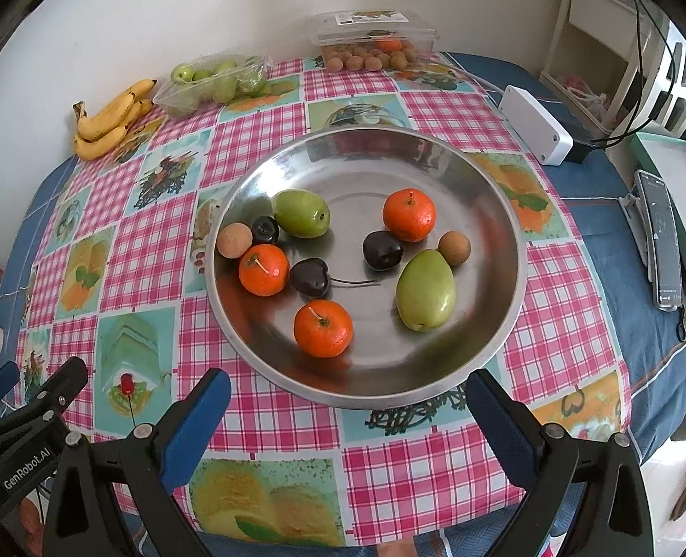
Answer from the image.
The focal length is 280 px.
Input: From where this photo was taken, how far away is the surface at (344, 203)? Roughly is fine.
Output: 24 cm
Input: Give an estimate of the distance between the surface at (296, 332) and the surface at (341, 140). Roughly is fine.
Output: 17 cm
Input: The surface at (549, 140) vs the surface at (399, 361): is the first one nearer the camera?
Output: No
Input: How far is the surface at (341, 140) from me, looking through this camera? Roughly is fine.
Output: 24 cm
Input: Find the depth of the surface at (520, 100). Roughly is fine.
Output: 24 cm
Input: Camera distance of the surface at (296, 332)? Roughly is fine.
Output: 17 cm
